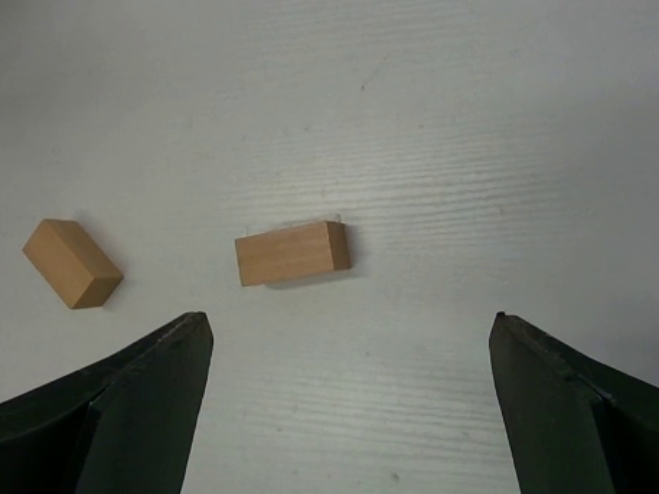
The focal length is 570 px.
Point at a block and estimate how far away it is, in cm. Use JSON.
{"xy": [61, 249], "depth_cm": 31.4}
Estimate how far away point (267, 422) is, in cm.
29.9
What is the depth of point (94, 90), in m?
0.339
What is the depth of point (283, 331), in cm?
29.7
